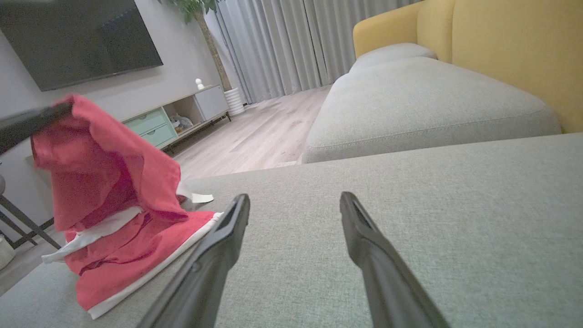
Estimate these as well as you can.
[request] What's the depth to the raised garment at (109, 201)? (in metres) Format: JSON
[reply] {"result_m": 0.30}
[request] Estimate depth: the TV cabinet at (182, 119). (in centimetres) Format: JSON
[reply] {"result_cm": 252}
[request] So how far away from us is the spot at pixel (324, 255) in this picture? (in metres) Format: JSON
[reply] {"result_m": 0.20}
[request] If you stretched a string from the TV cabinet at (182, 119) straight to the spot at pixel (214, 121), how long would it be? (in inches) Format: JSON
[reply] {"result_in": 30}
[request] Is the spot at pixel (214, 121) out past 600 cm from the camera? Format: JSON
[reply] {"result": false}
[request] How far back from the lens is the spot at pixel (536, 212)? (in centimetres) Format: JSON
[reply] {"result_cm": 18}
